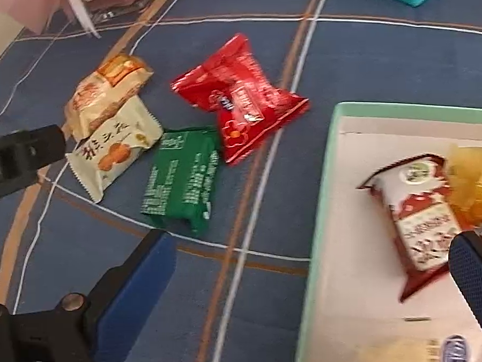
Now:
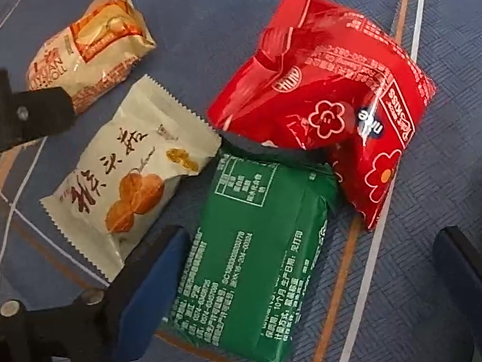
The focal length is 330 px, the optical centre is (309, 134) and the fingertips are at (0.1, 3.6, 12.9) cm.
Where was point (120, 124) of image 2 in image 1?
[117, 119]
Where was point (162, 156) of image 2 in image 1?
[133, 136]
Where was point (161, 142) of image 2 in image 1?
[135, 129]
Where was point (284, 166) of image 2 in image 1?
[193, 130]
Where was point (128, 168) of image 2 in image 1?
[115, 140]
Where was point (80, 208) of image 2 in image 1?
[86, 157]
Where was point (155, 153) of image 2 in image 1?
[130, 134]
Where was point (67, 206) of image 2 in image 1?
[80, 157]
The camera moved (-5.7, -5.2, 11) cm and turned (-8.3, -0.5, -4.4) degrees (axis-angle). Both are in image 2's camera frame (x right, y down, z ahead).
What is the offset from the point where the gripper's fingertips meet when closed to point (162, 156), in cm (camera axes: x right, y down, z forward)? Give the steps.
Match in image 1: (133, 136)
Lens distortion: large, but it has little effect on this depth
With the camera's turn undone = (133, 136) rotated by (8.3, 0.5, 4.4) degrees = (137, 74)
Disparity in y = 74 - 156 = -82 px
Pixels from centre = 74 - 134 = -60 px
Depth = (focal length · move down - pixels from centre · move ahead) / disparity = (330 · (-5.2) - (-60) · 11) / (-82) = (-1716 - (-660)) / (-82) = -1056 / (-82) = 12.9 cm
Right of the camera ≈ -6.2 cm
Down from the camera ≈ 0.9 cm
Offset = (right, down, depth) - fingertips = (-6.2, 0.9, 12.9) - (0.1, 3.6, 12.9) = (-6.3, -2.7, 0.0) cm
Is that point where the fingertips would close? no
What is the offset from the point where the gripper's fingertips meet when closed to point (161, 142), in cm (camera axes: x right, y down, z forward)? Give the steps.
Match in image 1: (135, 129)
Lens distortion: large, but it has little effect on this depth
With the camera's turn undone = (135, 129) rotated by (8.3, 0.5, 4.4) degrees = (139, 67)
Disparity in y = 67 - 142 = -75 px
Pixels from centre = 67 - 134 = -67 px
Depth = (focal length · move down - pixels from centre · move ahead) / disparity = (330 · (-5.2) - (-67) · 11) / (-75) = (-1716 - (-737)) / (-75) = -979 / (-75) = 13.1 cm
Right of the camera ≈ -6.3 cm
Down from the camera ≈ 0.3 cm
Offset = (right, down, depth) - fingertips = (-6.3, 0.3, 13.1) - (0.1, 3.6, 12.9) = (-6.4, -3.3, 0.2) cm
Is that point where the fingertips would close? no
